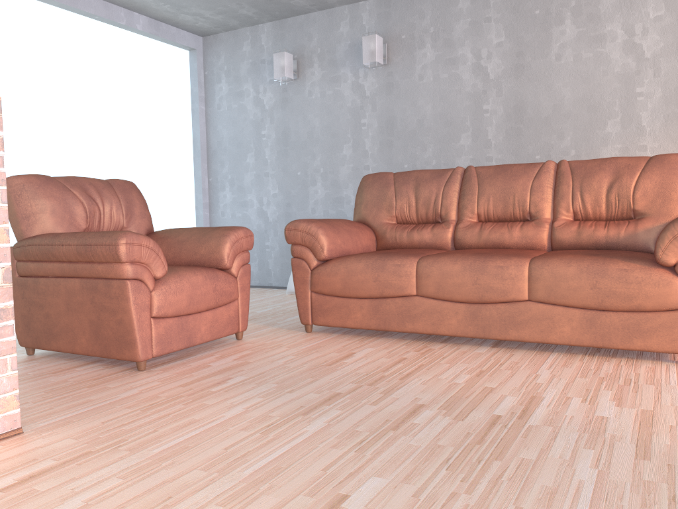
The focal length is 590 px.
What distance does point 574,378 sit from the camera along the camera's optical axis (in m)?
2.33

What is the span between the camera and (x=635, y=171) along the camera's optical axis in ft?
10.4

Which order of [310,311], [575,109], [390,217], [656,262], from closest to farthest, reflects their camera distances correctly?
[656,262] → [310,311] → [390,217] → [575,109]

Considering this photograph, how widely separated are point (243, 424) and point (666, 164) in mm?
2599

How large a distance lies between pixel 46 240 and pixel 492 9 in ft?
11.6

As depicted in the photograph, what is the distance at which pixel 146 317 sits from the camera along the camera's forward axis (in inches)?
102

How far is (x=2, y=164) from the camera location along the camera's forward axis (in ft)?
5.94

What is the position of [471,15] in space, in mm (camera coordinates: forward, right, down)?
(4520, 1017, -1837)

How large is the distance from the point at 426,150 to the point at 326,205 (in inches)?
40.9

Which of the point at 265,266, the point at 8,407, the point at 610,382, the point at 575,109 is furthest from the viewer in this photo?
the point at 265,266

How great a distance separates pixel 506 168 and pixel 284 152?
2452mm

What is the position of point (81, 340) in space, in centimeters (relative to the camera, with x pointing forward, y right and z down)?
(273, -120, 40)

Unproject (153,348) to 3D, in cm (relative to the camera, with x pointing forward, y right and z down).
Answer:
(264, -83, 42)

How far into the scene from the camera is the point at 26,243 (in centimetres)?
276

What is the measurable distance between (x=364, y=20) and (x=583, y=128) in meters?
2.02

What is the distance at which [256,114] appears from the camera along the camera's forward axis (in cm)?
556

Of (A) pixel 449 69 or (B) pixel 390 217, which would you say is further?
(A) pixel 449 69

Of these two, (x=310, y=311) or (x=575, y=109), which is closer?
(x=310, y=311)

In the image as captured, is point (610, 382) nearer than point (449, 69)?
Yes

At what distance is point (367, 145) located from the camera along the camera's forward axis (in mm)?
5017

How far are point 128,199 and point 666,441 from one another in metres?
2.84

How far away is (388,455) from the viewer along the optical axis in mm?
1625

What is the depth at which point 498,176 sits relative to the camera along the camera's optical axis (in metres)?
3.54
